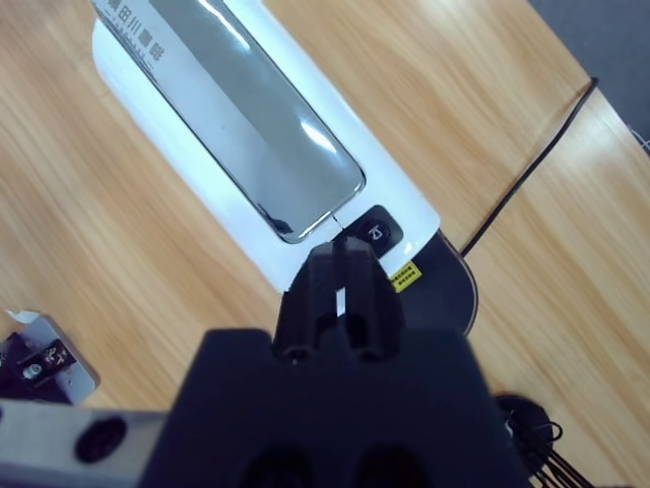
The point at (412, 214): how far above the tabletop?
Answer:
Its height is 21.5 cm.
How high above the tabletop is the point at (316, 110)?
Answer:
It's 21.5 cm up.
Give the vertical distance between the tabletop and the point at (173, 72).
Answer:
Its height is 21.9 cm.
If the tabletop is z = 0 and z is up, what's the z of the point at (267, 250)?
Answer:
It's 21.1 cm up.
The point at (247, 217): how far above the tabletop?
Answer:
It's 21.3 cm up.
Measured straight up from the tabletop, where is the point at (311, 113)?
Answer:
Its height is 21.6 cm.
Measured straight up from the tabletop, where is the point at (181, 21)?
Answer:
Its height is 22.0 cm.
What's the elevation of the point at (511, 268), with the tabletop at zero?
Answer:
It's 0.0 cm up.
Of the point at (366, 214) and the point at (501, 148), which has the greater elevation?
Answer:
The point at (366, 214) is higher.
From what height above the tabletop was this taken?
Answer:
It's 36.0 cm up.
